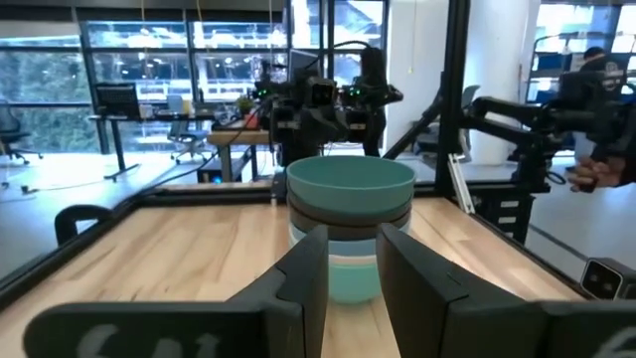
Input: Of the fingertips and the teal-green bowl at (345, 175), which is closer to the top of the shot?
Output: The teal-green bowl at (345, 175).
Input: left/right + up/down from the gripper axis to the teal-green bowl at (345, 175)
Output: 2.1 centimetres right, then 8.7 centimetres down.
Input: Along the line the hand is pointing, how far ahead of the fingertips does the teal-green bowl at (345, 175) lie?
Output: Approximately 32.2 centimetres.
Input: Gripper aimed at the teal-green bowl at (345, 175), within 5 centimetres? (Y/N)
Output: N.
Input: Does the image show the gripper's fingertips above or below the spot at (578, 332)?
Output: Above.
